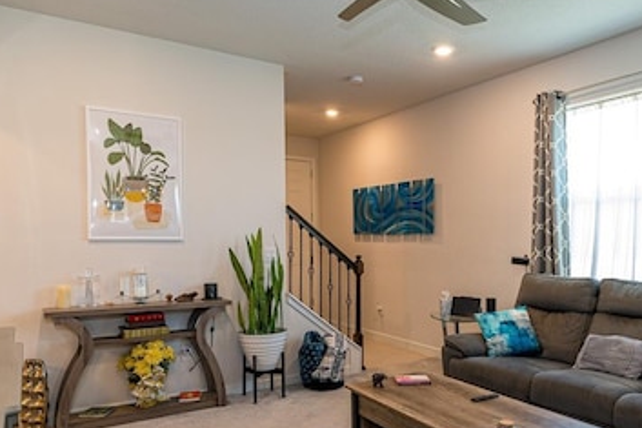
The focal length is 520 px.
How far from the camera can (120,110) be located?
421 centimetres

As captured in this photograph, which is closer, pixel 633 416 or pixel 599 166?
pixel 633 416

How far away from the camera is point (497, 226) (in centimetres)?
478

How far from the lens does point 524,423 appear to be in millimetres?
2151

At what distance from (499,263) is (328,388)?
1947 millimetres

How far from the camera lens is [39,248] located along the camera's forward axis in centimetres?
392

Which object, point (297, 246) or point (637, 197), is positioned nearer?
point (637, 197)

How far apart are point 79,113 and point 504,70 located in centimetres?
349

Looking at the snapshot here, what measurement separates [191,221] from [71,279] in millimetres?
935

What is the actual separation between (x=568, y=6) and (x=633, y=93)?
0.93 metres

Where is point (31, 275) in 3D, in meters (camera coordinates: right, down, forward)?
(-1.95, 0.44, 3.89)

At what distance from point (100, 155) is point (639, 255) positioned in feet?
13.3

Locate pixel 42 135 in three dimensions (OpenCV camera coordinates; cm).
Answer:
(-189, -52, 398)

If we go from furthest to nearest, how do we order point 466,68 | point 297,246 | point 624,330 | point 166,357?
point 297,246, point 466,68, point 166,357, point 624,330

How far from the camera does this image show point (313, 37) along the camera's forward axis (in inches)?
161

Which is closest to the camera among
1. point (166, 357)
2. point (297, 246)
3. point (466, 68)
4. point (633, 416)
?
point (633, 416)

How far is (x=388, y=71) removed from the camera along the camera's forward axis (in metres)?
4.84

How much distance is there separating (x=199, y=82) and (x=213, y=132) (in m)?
0.40

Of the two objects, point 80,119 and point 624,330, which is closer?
point 624,330

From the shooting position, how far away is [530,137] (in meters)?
4.51

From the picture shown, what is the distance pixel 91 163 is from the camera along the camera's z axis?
13.4 feet

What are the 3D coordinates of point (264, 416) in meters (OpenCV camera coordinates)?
(-0.40, 1.50, 3.86)

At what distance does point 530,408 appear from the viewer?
2.34 m
